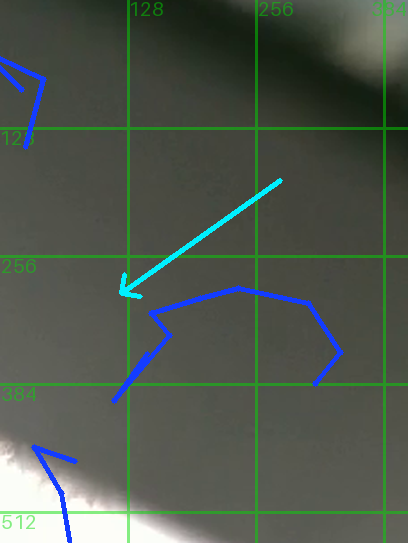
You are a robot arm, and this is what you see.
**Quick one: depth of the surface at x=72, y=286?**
133 mm

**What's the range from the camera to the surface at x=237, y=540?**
123 mm

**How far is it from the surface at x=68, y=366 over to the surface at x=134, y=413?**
14 mm

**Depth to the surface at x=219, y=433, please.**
128 mm

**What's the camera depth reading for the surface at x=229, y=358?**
135 mm

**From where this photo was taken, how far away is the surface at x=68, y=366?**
125 mm

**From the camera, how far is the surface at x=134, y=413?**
125 mm

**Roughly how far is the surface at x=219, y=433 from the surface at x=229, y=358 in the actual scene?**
15 mm

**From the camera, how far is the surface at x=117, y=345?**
130 mm

